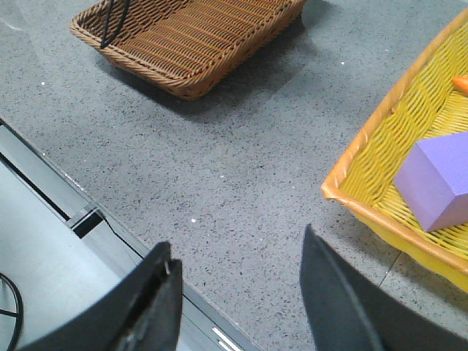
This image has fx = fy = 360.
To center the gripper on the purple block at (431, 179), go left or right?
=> right
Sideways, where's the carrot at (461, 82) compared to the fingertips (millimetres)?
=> right by 273 millimetres
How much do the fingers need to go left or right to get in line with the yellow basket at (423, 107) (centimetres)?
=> right by 21.2 centimetres
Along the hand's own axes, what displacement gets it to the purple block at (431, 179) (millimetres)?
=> right by 164 millimetres, down by 46 millimetres and forward by 185 millimetres
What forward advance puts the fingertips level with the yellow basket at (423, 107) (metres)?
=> 0.314 metres
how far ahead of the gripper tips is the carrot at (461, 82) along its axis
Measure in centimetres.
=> 35.4 centimetres
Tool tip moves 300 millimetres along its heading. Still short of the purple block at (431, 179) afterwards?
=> no
